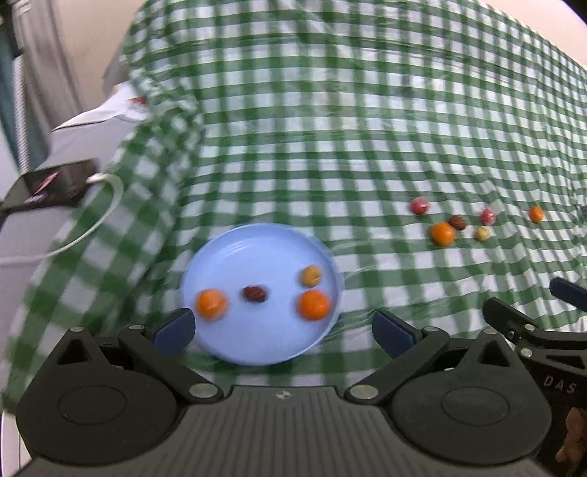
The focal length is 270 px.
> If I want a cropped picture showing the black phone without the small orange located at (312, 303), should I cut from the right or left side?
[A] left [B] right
B
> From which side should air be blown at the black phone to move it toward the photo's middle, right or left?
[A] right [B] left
B
